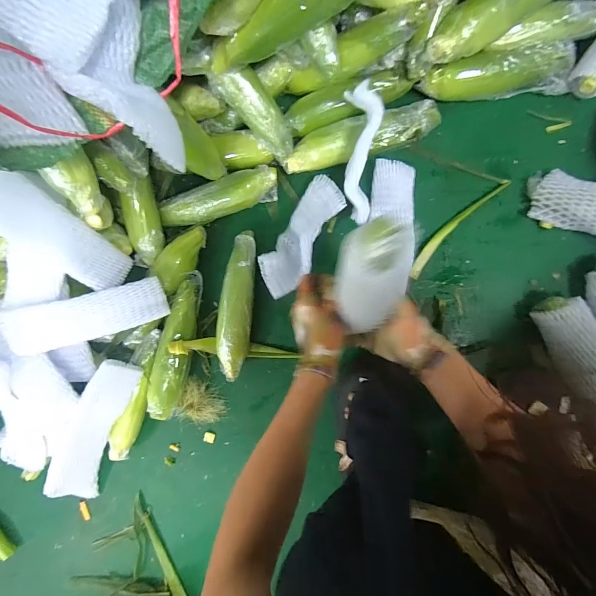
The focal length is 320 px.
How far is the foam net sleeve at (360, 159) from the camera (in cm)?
44.6
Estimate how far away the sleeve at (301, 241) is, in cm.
51.1
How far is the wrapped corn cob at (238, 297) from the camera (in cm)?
53.5
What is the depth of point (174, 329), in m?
0.525
